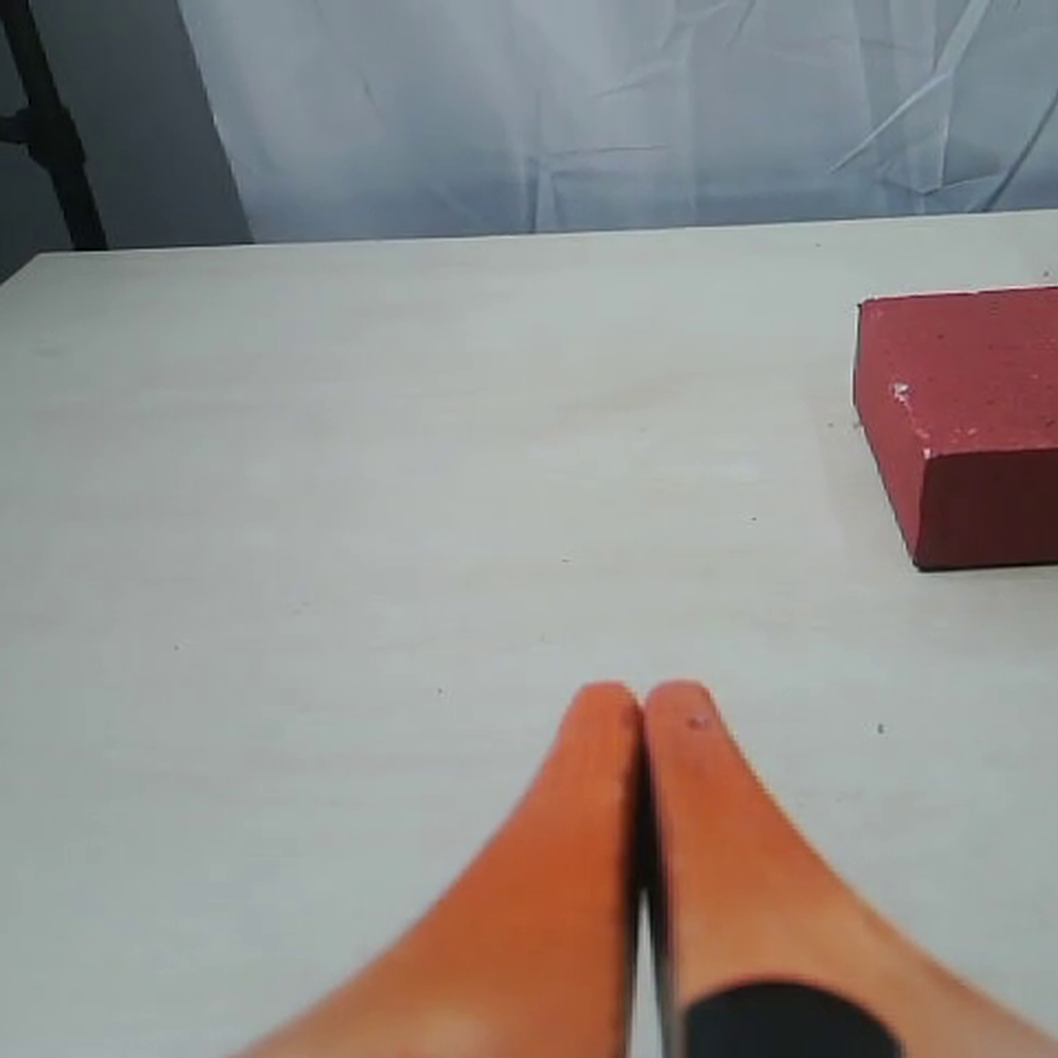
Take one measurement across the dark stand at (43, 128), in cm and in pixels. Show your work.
Actual span ≈ 4.4 cm
Edges: (5, 143), (71, 118)
Span in the image = √((71 - 5)² + (143 - 118)²) = 71 px
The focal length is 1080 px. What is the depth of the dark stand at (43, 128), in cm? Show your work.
Depth = focal length × actual span / span in the image = 1080 × 4.4 / 71 = 66.9 cm
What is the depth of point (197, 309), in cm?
61.0
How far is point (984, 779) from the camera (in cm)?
31.2
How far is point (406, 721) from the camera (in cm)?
34.4
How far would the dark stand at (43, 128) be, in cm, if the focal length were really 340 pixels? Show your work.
Depth = focal length × actual span / span in the image = 340 × 4.4 / 71 = 21.1 cm
